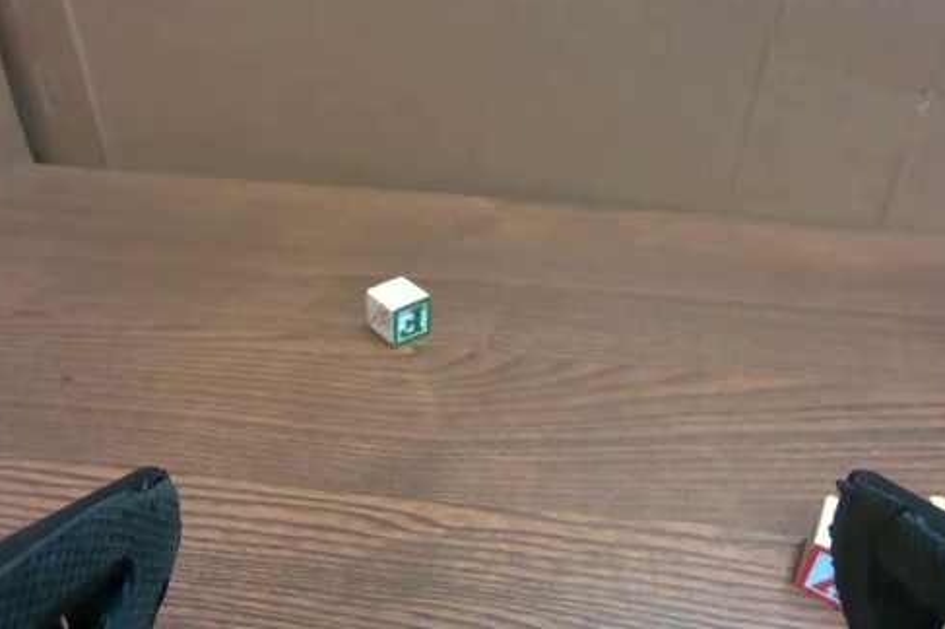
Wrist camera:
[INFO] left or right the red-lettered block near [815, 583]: Right
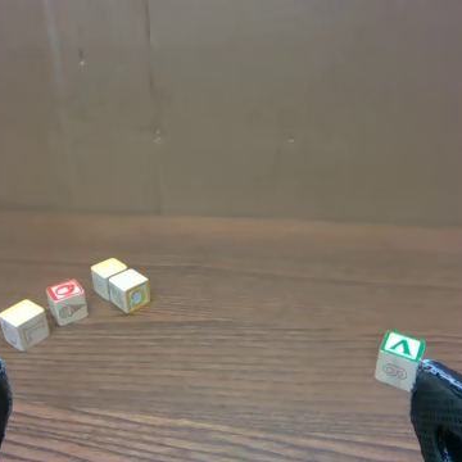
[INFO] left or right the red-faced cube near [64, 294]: Left
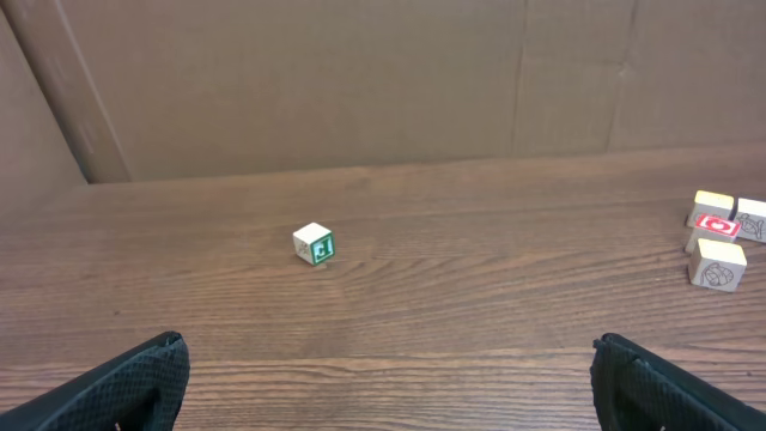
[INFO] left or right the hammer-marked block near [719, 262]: Right
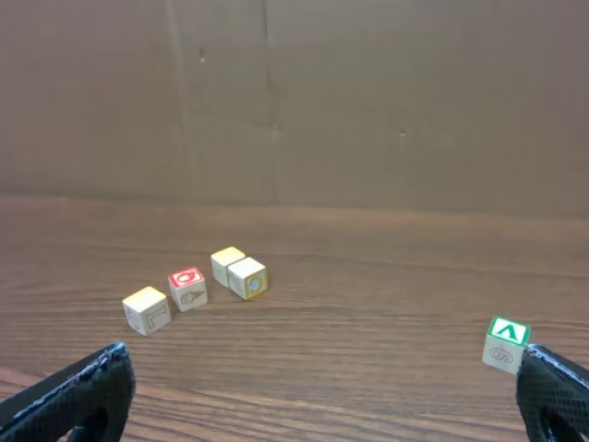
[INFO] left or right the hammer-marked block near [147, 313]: Left
